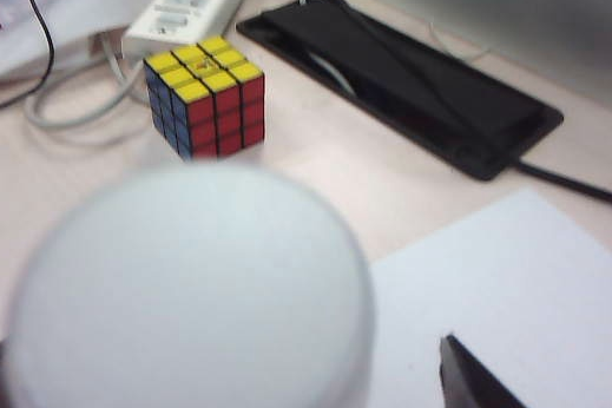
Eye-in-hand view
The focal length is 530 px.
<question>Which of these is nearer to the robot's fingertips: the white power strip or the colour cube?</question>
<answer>the colour cube</answer>
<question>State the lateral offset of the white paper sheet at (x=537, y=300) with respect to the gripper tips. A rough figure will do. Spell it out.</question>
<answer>right by fourteen centimetres</answer>
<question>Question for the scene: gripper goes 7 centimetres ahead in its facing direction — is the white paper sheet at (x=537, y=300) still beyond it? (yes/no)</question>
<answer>yes</answer>
